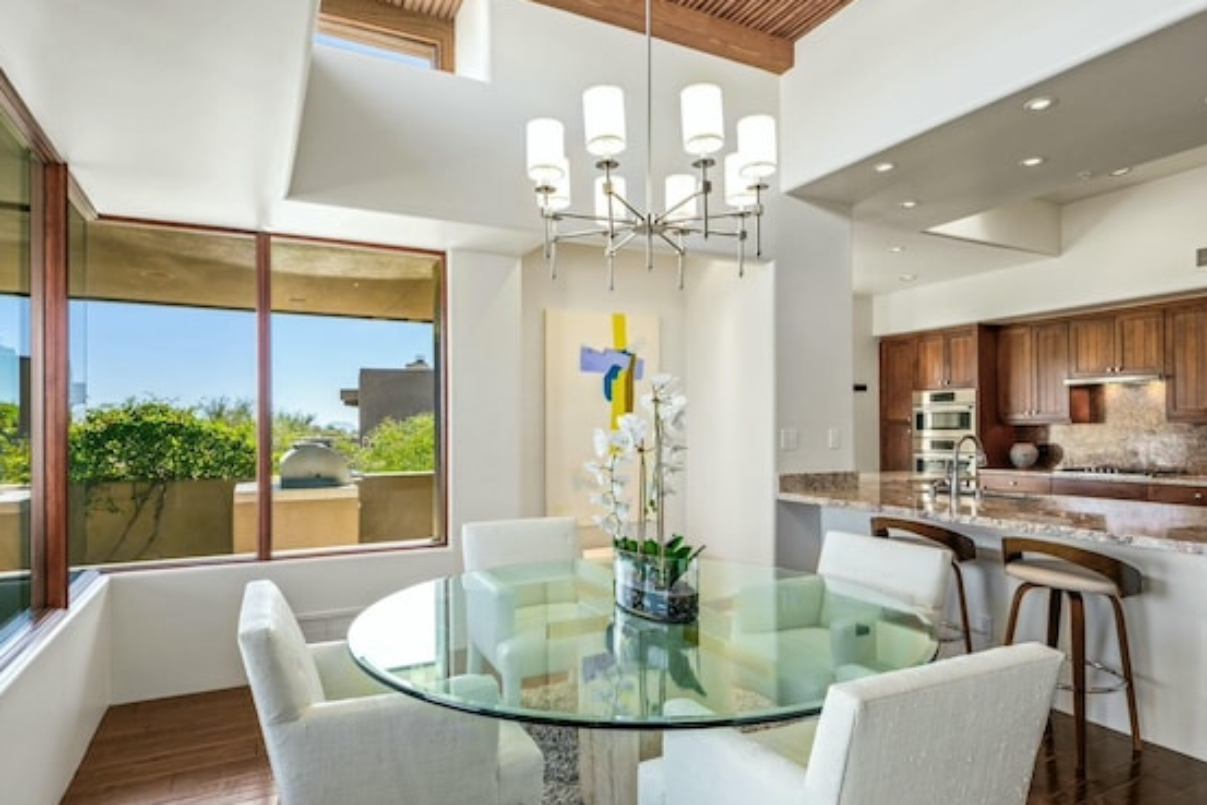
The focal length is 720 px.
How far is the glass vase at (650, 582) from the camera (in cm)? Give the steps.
Opposite edges: (614, 586), (698, 586)
Real size ≈ 25.8 cm
Size in the image = 698 − 614 = 84 px
Distance from the camera = focal length × real size / size in the image = 720 × 25.8 / 84 = 221.1 cm
